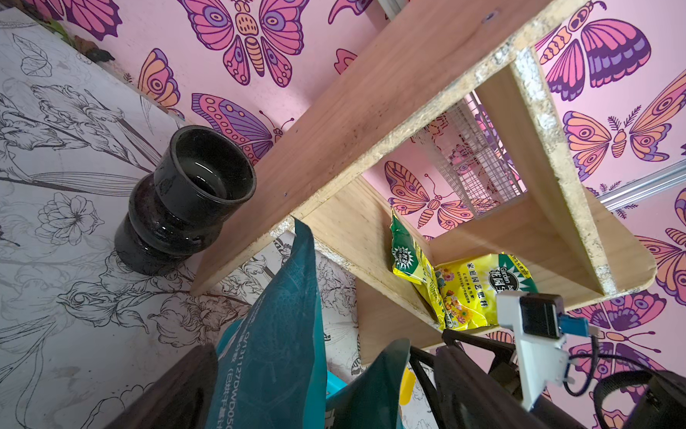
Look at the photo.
Of the spot at column 389, row 71 and the spot at column 335, row 241, the one farther from the camera is the spot at column 335, row 241.
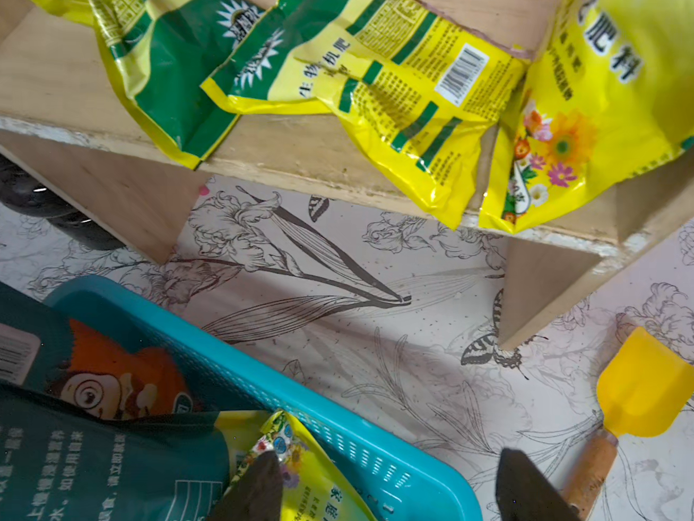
Of the spot at column 159, row 76 and the spot at column 562, row 111, the one farther from the camera is the spot at column 159, row 76.
